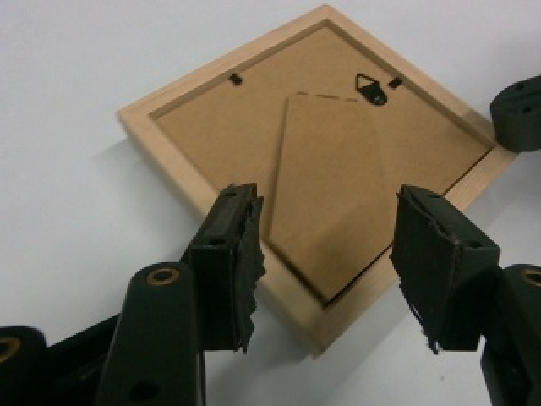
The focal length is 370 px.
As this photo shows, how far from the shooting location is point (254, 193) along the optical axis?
99 millimetres

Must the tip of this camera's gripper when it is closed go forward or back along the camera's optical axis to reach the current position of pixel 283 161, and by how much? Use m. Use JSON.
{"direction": "forward", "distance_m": 0.029}

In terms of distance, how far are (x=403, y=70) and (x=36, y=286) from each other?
0.179 meters

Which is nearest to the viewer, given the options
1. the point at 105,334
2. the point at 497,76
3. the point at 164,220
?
the point at 105,334

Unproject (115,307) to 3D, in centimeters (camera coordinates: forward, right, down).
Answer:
(14.5, -6.0, 4.0)

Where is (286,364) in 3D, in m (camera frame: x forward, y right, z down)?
(0.135, 0.006, 0.060)

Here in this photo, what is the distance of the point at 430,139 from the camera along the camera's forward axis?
0.491 feet

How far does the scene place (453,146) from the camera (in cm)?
14.8

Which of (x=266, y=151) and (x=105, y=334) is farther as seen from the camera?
(x=266, y=151)

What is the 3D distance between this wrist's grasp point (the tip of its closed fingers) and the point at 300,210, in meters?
0.021

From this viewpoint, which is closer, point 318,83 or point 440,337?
point 440,337

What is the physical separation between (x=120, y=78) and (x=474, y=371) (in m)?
0.216

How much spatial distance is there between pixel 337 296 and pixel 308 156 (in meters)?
0.054

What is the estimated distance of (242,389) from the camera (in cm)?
13.1

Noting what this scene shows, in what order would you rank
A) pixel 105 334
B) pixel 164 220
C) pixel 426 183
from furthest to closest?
1. pixel 164 220
2. pixel 426 183
3. pixel 105 334

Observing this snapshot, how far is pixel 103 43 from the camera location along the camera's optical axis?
0.700 feet

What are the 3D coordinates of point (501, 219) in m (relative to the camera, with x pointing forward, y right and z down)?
(0.165, 0.109, 0.008)

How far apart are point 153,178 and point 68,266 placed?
0.050 m

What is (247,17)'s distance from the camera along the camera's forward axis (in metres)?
0.227

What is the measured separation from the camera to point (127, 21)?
22.3cm

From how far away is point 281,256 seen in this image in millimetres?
125

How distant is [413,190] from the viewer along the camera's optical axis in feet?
0.295

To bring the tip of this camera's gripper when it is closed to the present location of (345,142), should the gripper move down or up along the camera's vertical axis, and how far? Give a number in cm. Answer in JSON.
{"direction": "up", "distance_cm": 3.0}

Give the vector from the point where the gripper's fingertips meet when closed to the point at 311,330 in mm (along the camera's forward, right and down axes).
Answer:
(2, -5, 33)

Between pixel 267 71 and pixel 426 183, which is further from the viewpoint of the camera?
pixel 267 71

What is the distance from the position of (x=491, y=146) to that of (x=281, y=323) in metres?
0.112

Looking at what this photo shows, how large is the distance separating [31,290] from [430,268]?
0.482 feet
